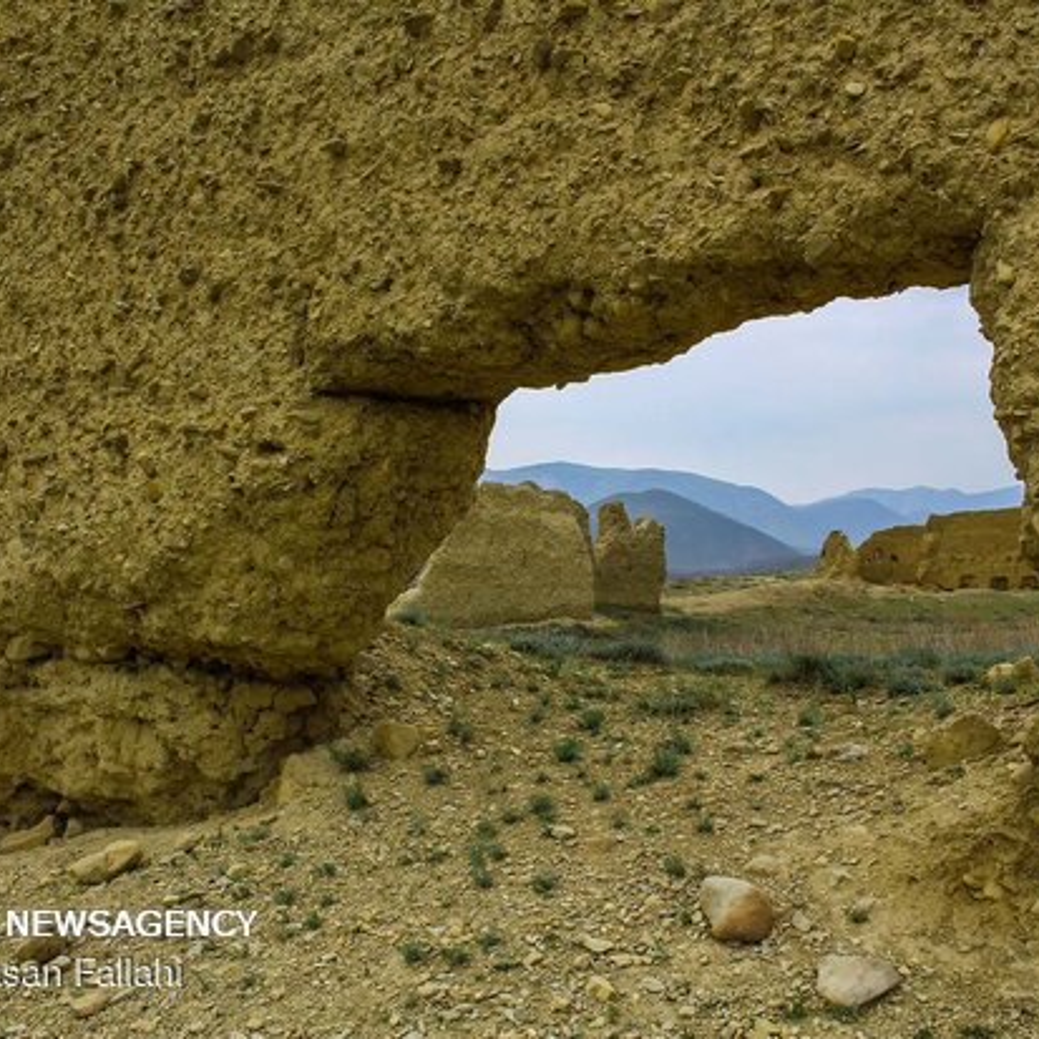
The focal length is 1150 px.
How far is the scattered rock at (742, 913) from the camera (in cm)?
365.5
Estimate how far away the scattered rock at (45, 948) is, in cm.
432.8
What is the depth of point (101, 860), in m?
4.86
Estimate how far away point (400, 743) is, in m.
5.42
